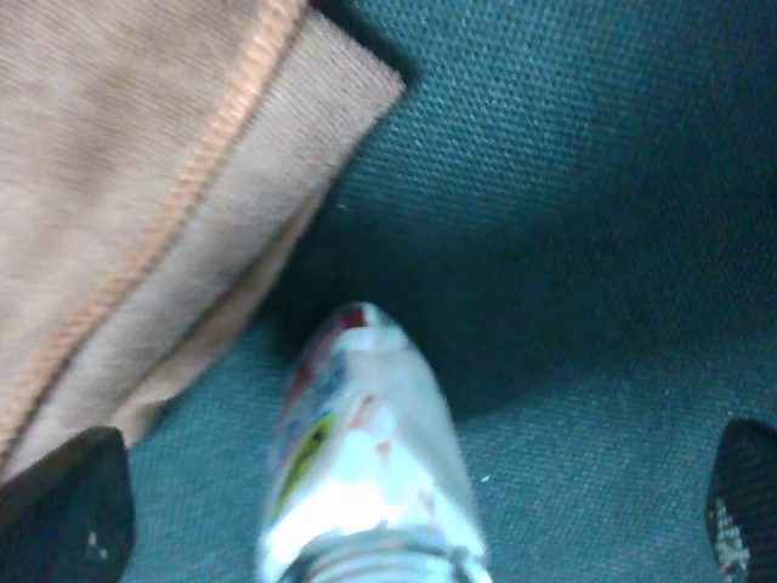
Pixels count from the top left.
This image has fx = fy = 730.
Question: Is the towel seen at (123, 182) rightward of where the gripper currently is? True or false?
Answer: false

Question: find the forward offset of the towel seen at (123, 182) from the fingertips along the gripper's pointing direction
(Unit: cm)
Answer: 2.4 cm

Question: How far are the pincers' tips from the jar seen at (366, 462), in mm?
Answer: 12 mm

